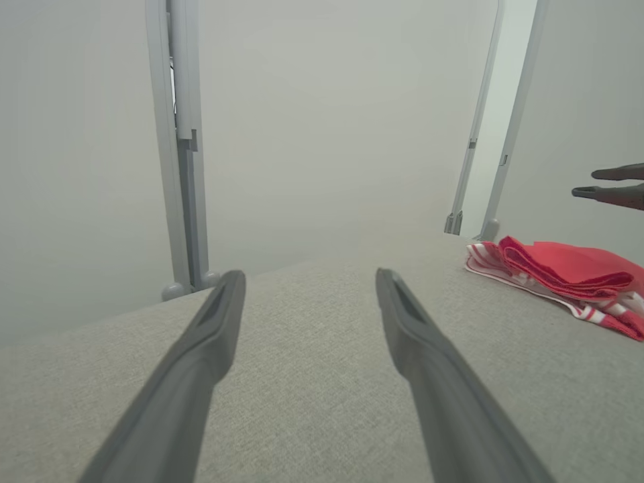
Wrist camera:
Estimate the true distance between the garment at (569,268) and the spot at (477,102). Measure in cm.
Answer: 92.4 centimetres
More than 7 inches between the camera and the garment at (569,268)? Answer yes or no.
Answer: Yes
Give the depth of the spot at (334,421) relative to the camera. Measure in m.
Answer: 0.180 metres
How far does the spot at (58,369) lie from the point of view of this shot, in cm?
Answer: 21.3 centimetres
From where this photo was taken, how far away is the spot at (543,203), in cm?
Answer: 101.7 centimetres
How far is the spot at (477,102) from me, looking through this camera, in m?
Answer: 1.079 metres
